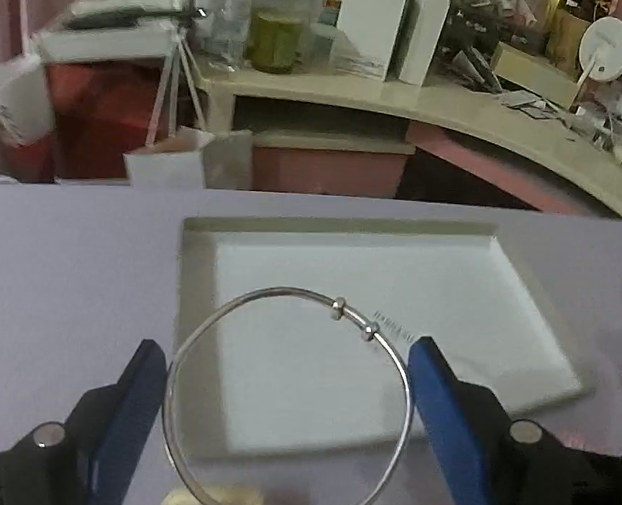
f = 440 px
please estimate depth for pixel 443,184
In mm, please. Pixel 443,184 sits about 836mm away.
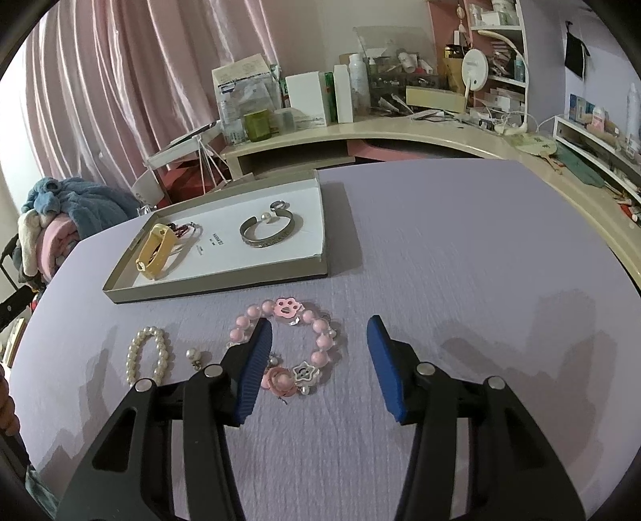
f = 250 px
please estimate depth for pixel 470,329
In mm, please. Pixel 470,329 sits about 159mm away.
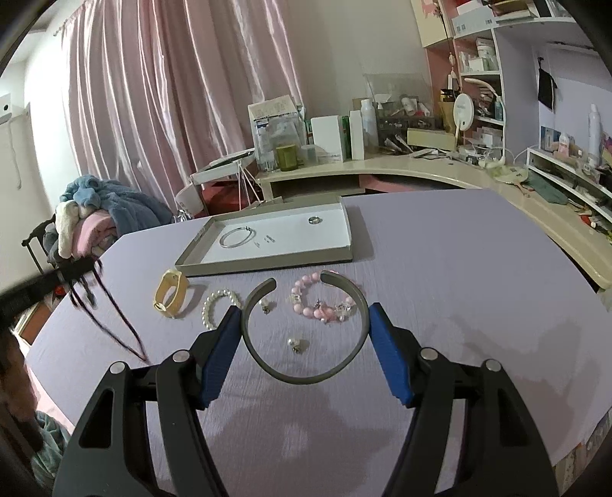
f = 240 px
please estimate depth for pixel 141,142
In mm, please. Pixel 141,142 sits about 1012mm away.
